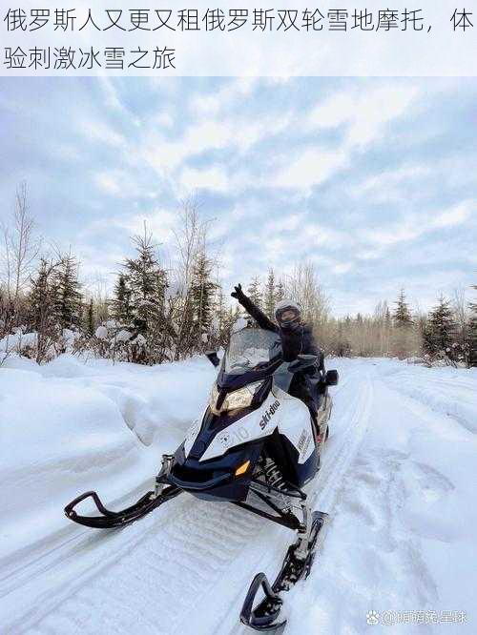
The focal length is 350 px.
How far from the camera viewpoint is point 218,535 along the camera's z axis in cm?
210

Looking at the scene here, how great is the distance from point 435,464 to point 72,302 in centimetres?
1894

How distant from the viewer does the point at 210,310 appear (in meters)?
15.2

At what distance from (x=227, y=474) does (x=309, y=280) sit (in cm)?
2251

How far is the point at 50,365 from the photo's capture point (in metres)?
4.88

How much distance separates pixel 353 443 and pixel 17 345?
570 cm

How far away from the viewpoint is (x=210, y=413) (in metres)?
2.21

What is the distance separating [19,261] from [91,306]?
13585 mm

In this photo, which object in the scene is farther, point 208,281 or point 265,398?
point 208,281

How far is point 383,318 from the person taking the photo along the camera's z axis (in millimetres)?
54031

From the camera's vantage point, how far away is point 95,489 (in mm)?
2500

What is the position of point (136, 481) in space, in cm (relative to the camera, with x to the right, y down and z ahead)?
(-79, 128, 269)

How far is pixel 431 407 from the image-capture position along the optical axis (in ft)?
20.3

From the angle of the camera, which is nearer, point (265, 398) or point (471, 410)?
point (265, 398)

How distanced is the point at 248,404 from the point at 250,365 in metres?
0.32

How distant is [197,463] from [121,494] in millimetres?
914

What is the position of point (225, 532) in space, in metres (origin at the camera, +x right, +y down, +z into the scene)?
(-0.08, 1.33, 2.14)

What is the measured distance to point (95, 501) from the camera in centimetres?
203

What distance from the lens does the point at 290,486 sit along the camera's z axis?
7.48ft

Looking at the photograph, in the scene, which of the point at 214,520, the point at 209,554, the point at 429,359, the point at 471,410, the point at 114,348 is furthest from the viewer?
the point at 429,359

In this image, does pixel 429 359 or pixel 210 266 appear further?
pixel 429 359

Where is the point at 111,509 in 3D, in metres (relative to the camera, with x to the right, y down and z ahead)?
(-0.87, 1.31, 2.35)

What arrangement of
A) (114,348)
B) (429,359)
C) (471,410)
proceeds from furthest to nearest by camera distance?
(429,359) > (114,348) > (471,410)
